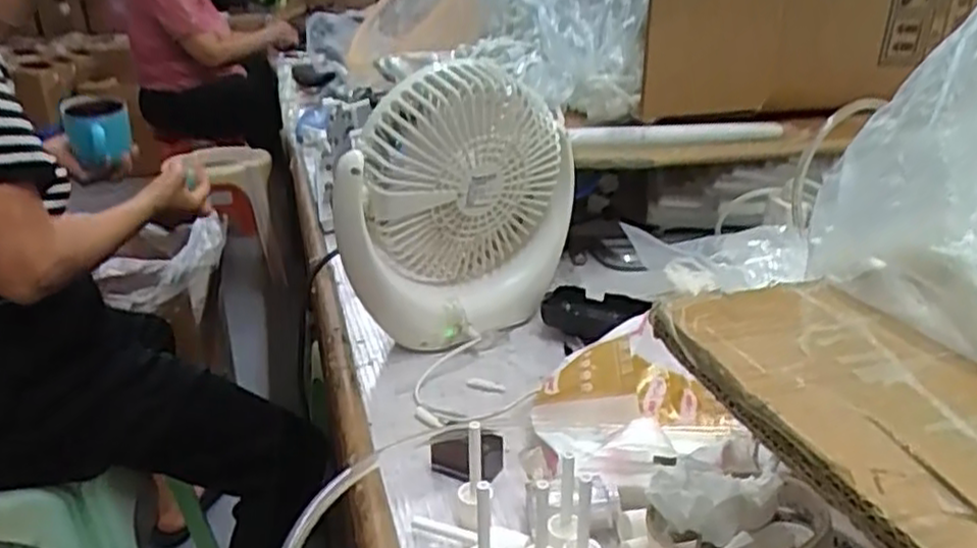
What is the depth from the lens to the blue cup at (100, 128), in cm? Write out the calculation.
Opposite edges: (96, 96), (96, 170)
Physical span parallel to the image plane ≈ 10.1 cm
Span in the image = 170 - 96 = 74 px
Focal length ≈ 750 px
Distance = focal length · physical span / span in the image = 750 · 10.1 / 74 = 102.4 cm
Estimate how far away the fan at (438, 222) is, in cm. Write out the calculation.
Opposite edges: (449, 59), (449, 347)
Physical span parallel to the image plane ≈ 22.4 cm
Span in the image = 347 - 59 = 288 px
Distance = focal length · physical span / span in the image = 750 · 22.4 / 288 = 58.3 cm
